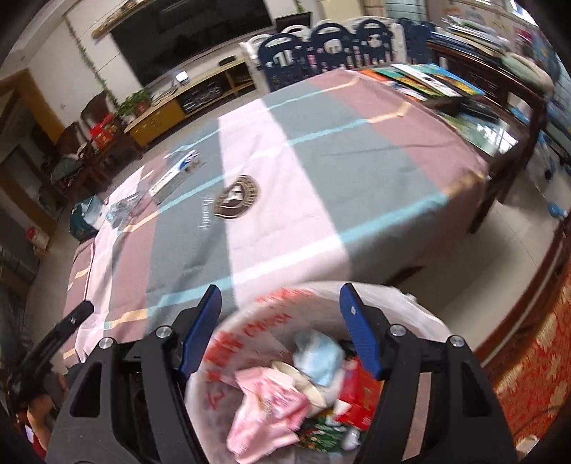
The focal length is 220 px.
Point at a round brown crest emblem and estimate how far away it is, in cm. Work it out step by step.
Pixel: (237, 197)
Endpoints: (217, 216), (255, 181)
Size in the image = sqrt((255 - 217)^2 + (216 - 181)^2) = 52 px
Actual size: about 7.9 cm
Distance = focal length * actual size / size in the image = 220 * 7.9 / 52 = 33.4 cm
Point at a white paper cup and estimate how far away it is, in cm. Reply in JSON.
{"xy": [299, 378], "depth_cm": 22.0}
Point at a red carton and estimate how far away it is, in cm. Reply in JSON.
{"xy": [360, 396], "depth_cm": 18.7}
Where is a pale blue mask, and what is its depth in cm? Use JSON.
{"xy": [321, 356], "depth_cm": 23.7}
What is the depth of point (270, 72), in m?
1.207
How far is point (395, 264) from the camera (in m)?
0.257
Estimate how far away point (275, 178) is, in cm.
32.2
